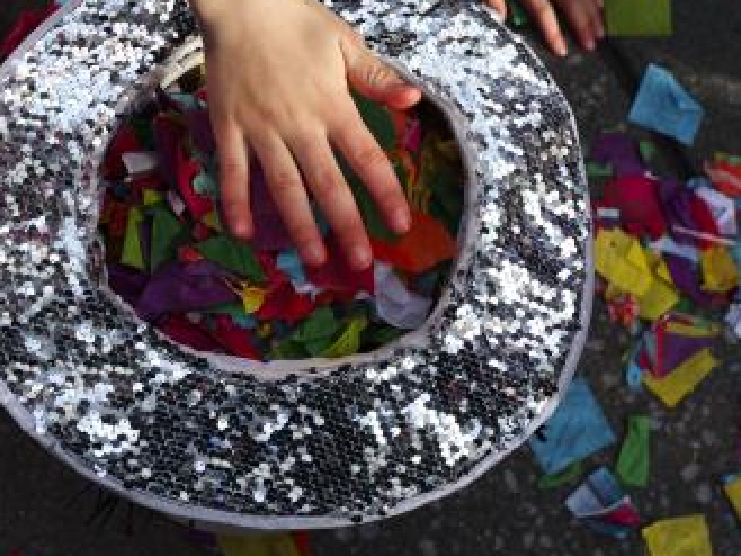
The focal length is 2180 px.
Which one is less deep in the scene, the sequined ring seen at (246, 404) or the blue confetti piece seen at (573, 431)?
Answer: sequined ring
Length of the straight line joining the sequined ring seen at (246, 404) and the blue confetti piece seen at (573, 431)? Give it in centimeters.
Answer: 23.7
